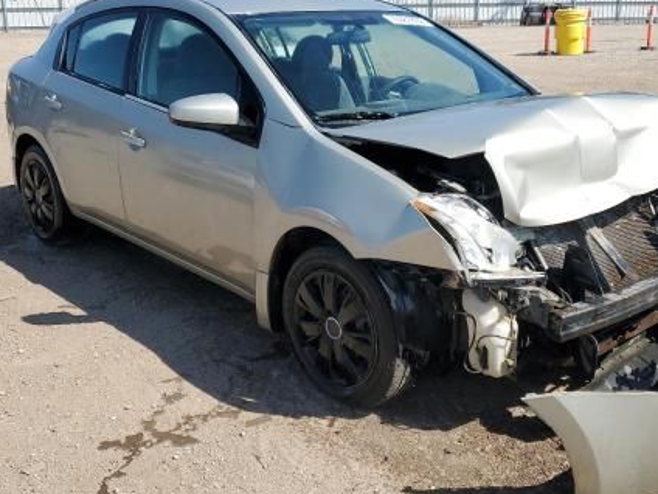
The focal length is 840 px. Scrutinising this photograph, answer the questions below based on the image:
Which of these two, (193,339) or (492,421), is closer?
(492,421)

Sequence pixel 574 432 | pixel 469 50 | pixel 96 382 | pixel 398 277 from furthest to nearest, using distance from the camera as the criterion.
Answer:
pixel 469 50
pixel 96 382
pixel 398 277
pixel 574 432

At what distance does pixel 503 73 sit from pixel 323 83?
128 centimetres

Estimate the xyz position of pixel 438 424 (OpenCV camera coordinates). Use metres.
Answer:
(0.47, 0.77, 3.64)

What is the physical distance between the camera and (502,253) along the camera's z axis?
10.4 ft

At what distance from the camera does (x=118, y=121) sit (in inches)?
192

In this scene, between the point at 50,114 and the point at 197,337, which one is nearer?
the point at 197,337

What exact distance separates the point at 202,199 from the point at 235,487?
1552 millimetres

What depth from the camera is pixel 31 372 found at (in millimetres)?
4340

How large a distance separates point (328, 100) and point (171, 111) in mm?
732

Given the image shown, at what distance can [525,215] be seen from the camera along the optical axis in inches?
126

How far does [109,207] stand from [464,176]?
2538 millimetres

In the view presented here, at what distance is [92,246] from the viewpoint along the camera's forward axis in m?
6.19

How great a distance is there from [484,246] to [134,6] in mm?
2939

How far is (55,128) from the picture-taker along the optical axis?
5600 mm

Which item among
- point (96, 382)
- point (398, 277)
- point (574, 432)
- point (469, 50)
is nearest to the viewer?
point (574, 432)

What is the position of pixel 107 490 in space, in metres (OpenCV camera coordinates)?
(-0.84, 0.92, 3.32)

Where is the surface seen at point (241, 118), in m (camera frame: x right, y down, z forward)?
(-0.41, -0.61, 4.00)

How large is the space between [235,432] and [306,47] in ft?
6.29

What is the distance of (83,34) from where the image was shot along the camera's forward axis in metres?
5.62

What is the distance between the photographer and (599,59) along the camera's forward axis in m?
20.6

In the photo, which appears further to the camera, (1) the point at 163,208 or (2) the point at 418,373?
(1) the point at 163,208

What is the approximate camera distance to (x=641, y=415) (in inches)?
109
